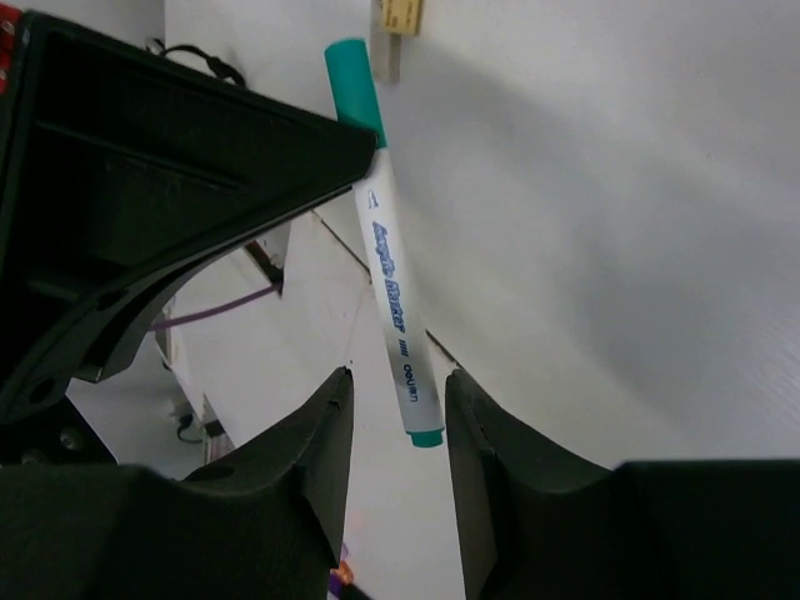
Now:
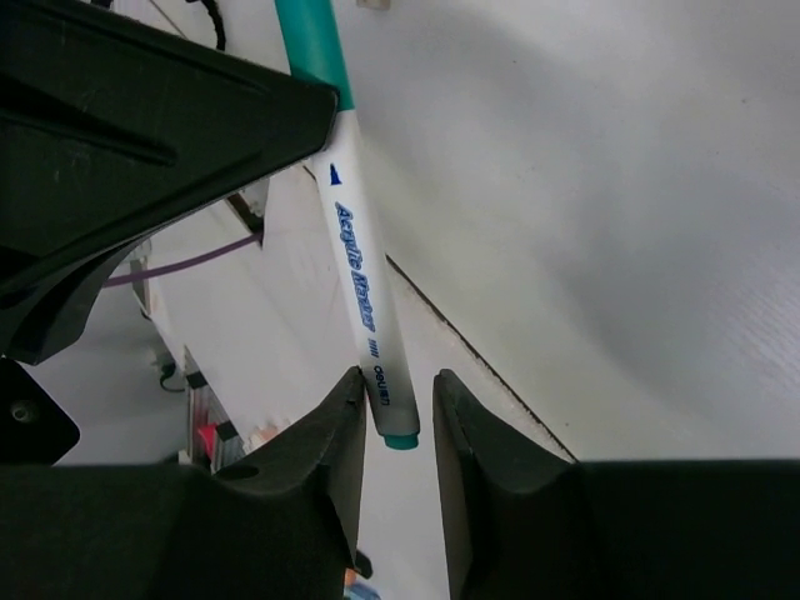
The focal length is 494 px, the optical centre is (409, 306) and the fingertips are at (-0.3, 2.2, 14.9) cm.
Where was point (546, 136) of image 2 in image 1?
[544, 181]
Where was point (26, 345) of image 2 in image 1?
[96, 359]
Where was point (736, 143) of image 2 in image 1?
[712, 187]
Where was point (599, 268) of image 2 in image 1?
[599, 297]
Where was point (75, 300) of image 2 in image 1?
[139, 321]
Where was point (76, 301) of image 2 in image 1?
[139, 323]
